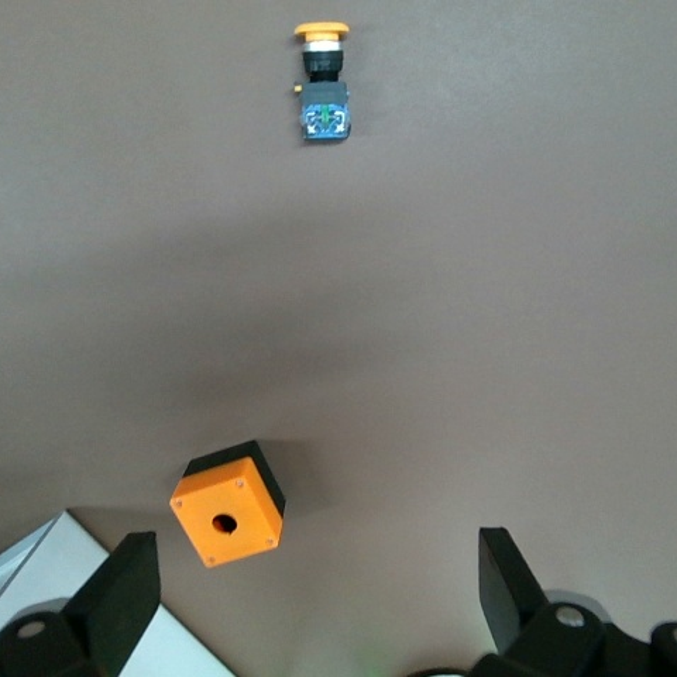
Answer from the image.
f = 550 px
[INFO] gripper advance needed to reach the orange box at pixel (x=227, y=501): 11.3 in
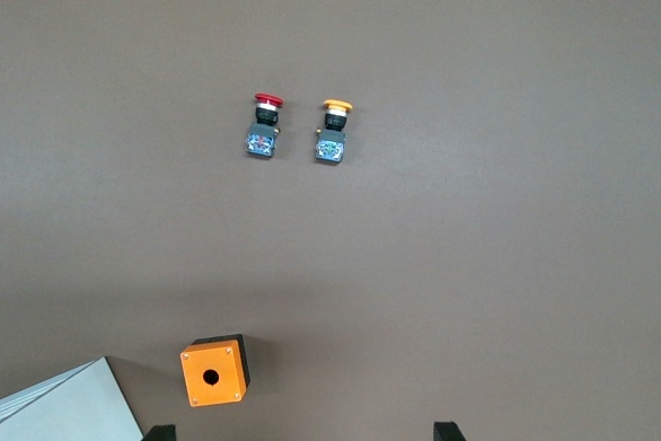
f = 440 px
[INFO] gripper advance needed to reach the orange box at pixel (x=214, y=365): 15.9 in
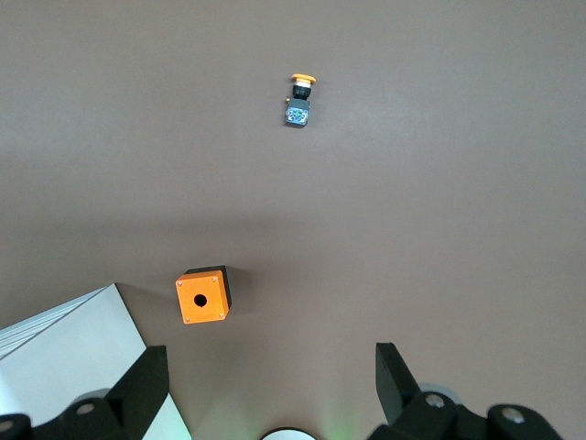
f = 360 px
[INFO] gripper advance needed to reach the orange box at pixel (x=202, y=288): 16.1 in
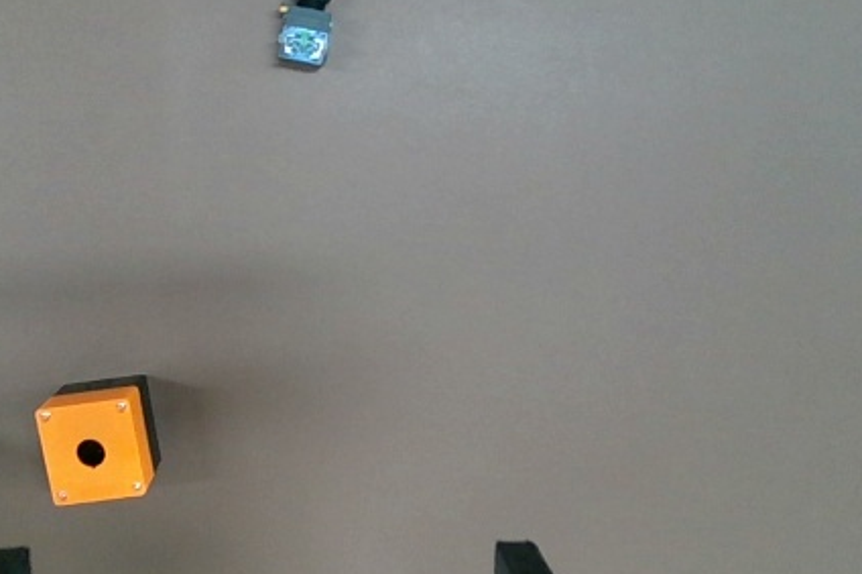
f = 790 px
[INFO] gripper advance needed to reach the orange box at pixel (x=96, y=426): 16.1 in
